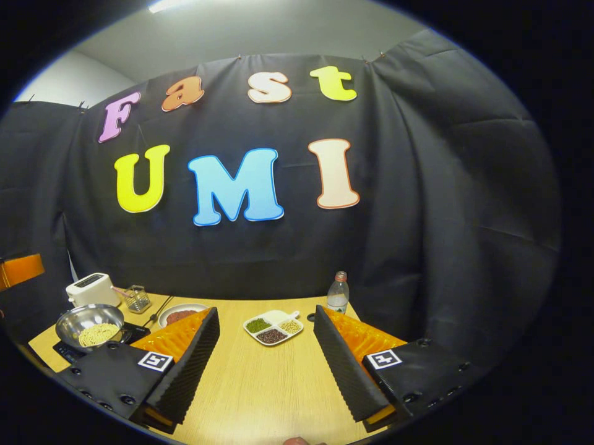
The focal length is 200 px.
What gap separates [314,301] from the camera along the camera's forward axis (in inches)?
28.07

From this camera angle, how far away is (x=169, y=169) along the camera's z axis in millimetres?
661

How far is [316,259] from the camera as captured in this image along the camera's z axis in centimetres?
77.2

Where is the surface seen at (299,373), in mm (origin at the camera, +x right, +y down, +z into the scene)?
(27, 412, 349)

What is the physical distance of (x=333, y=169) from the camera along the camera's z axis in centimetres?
74.7

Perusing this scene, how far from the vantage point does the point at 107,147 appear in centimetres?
58.5

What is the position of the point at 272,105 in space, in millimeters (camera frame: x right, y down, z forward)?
(-80, -553, 694)

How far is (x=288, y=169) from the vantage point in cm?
72.9

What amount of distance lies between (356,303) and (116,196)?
123.3cm

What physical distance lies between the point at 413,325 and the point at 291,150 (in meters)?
1.038

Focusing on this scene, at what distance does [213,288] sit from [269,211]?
17.21 inches

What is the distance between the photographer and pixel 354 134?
29.36 inches

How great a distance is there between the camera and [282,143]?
71.6 cm

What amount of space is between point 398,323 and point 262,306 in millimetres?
678

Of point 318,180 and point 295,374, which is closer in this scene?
point 295,374

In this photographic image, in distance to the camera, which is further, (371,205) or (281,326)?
(371,205)

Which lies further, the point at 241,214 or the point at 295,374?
the point at 241,214
